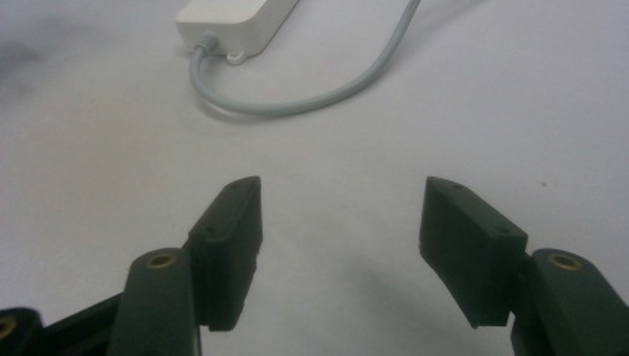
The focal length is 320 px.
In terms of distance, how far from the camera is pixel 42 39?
0.319 meters

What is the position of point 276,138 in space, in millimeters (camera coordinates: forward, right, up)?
(192, -22, 24)

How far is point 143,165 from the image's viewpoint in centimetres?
19.4

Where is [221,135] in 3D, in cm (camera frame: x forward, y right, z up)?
(20.0, -5.7, 2.7)

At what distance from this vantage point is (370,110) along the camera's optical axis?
0.197 m

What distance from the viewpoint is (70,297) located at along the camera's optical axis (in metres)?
0.148

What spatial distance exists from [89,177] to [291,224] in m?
0.132

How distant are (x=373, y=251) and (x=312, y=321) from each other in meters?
0.039

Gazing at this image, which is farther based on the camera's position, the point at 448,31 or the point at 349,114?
the point at 448,31

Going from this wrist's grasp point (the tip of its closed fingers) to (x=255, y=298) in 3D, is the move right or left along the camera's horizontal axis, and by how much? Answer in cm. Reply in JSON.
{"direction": "left", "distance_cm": 3.3}

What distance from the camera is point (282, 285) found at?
0.139 m

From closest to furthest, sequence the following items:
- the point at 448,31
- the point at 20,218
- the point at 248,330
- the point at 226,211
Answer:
the point at 226,211 < the point at 248,330 < the point at 20,218 < the point at 448,31

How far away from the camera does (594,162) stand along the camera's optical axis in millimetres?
155

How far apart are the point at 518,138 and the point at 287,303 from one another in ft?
0.475

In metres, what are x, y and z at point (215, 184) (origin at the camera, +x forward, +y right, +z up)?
(0.177, -0.053, -0.003)

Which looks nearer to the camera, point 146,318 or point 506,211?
point 146,318

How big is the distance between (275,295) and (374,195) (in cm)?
6.7

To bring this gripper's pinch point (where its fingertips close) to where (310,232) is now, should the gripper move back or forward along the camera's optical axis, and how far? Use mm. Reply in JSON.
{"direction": "forward", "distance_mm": 40}

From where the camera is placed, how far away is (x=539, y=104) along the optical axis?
0.599 feet

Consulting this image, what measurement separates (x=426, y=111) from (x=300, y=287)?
0.124m

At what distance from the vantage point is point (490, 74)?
20.2cm

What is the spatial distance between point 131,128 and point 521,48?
0.268m

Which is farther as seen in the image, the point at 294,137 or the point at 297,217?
the point at 294,137

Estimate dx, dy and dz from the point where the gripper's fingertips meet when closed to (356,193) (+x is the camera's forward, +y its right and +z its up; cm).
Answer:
(5.0, 1.3, 0.1)

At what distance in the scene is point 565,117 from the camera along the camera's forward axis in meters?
0.174

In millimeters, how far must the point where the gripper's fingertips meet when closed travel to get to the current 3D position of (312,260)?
44

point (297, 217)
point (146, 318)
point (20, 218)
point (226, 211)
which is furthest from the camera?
point (20, 218)
